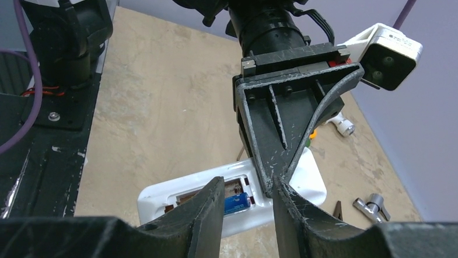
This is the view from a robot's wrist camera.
1. Check whether the blue battery sits less than 3 in away from the jaw tips.
Yes
